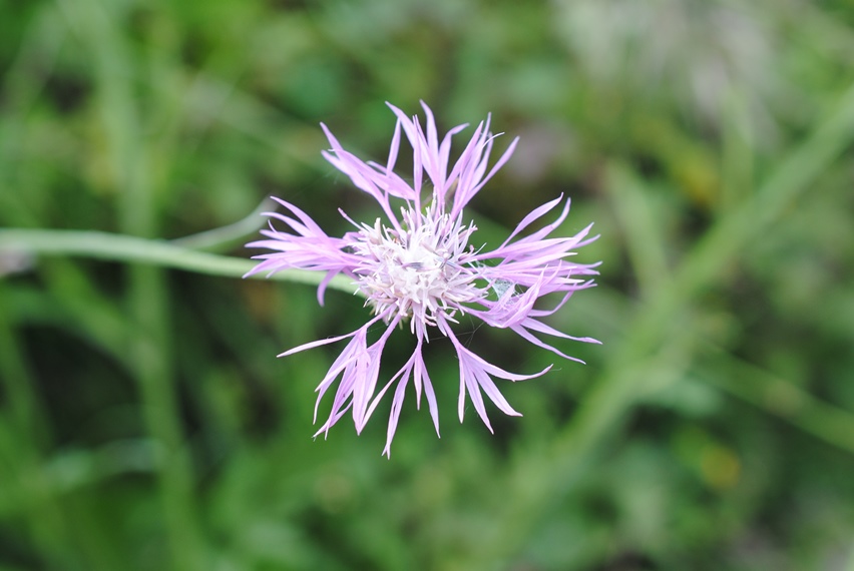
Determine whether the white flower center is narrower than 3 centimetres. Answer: Yes
